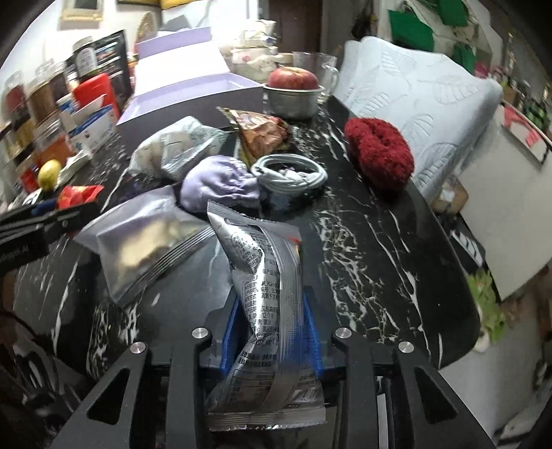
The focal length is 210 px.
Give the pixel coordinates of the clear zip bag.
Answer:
[137,248]

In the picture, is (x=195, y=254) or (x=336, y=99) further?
(x=336, y=99)

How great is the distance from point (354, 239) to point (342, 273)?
3.3cm

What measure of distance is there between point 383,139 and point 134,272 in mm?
256

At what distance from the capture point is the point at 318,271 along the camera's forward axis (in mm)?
141

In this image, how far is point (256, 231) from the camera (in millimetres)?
107

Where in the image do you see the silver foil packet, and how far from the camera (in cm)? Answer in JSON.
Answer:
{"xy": [266, 286], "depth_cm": 9.0}

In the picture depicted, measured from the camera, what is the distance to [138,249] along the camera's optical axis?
12.4cm

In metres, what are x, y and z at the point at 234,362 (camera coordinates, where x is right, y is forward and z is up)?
(-0.015, 0.072, -0.049)

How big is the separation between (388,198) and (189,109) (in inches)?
10.74

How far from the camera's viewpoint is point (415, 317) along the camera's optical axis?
0.116 metres

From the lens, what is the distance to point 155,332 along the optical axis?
4.40 inches

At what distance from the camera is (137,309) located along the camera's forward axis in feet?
0.394

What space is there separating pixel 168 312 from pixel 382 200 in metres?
0.206

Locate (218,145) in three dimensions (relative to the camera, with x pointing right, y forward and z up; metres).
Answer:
(-0.052, 0.192, 0.089)

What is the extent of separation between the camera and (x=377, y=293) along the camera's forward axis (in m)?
0.129

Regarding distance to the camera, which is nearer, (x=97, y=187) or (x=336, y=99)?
(x=97, y=187)

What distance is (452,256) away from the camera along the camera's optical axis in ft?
0.477

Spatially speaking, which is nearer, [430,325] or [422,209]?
[430,325]
